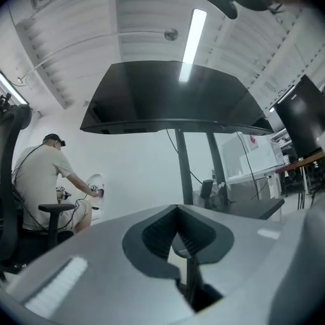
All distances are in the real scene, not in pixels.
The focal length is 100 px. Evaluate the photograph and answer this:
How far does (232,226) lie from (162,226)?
5.6 cm

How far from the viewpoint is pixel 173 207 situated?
9.7 centimetres

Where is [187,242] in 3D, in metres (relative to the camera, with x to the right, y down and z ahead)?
(0.026, 0.084, 0.083)

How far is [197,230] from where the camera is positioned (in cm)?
7.0

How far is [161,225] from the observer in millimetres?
75

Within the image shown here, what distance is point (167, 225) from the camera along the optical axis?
83 millimetres

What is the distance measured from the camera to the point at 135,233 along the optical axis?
0.054 meters

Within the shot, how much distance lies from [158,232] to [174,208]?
0.031 m

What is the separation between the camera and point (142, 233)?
0.179ft

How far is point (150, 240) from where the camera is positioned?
0.063 m

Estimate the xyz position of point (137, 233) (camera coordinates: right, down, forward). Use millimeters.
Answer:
(-16, 47, 54)

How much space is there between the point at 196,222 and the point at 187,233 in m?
0.025

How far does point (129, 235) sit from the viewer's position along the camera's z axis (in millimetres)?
52
